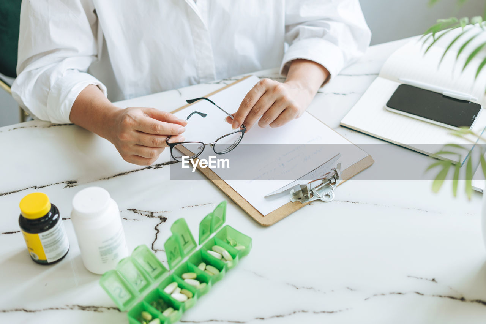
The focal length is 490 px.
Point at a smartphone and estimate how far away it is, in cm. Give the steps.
Position in the image: (433, 107)
Opposite edges: (390, 98), (477, 116)
Size in pixels = √((477 − 390)² + (116 − 98)²) = 89 px
Physical size ≈ 15.7 cm
Depth = focal length × physical size / size in pixels = 490 × 15.7 / 89 = 86.4 cm
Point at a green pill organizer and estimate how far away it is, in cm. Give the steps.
Position in the image: (153, 276)
Opposite edges: (115, 302), (237, 231)
Size in pixels = √((237 − 115)² + (302 − 231)²) = 141 px
Physical size ≈ 18.3 cm
Depth = focal length × physical size / size in pixels = 490 × 18.3 / 141 = 63.6 cm
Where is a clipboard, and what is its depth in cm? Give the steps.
Position in the image: (283, 208)
Opposite edges: (197, 169), (369, 166)
Size in pixels = √((369 − 197)² + (169 − 166)²) = 172 px
Physical size ≈ 26.1 cm
Depth = focal length × physical size / size in pixels = 490 × 26.1 / 172 = 74.4 cm
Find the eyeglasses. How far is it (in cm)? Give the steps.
Position in the image: (199, 146)
Opposite edges: (171, 149), (246, 128)
Size in pixels = √((246 − 171)² + (149 − 128)²) = 78 px
Physical size ≈ 13.0 cm
Depth = focal length × physical size / size in pixels = 490 × 13.0 / 78 = 81.7 cm
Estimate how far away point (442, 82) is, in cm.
90.8
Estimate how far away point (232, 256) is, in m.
0.657
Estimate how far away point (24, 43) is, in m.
0.850
